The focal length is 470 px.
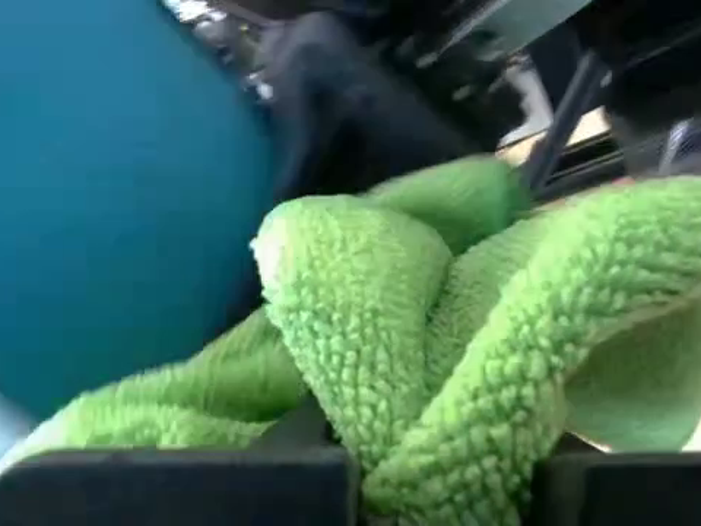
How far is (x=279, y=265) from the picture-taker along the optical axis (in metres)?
0.070

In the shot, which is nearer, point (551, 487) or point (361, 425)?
point (551, 487)

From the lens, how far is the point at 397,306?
0.236 ft

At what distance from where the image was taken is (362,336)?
0.067 metres

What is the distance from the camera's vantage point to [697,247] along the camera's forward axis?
0.212 feet

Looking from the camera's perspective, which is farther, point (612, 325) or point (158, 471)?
point (612, 325)

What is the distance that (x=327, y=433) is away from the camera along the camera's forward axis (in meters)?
0.062

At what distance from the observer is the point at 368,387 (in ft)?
0.212

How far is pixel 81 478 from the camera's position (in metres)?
0.035

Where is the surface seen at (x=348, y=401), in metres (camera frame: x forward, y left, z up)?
(0.064, 0.000, -0.019)

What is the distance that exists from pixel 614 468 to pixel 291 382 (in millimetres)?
66

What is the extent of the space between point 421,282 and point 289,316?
0.076ft

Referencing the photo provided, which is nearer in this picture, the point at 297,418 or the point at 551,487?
the point at 551,487

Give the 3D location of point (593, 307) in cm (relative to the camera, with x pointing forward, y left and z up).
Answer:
(6.3, -3.2, -0.6)

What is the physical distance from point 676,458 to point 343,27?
145 mm

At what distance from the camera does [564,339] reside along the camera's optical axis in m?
0.062

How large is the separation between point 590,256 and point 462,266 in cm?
2.5

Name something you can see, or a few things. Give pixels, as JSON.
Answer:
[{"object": "cloth", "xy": [438, 424]}]
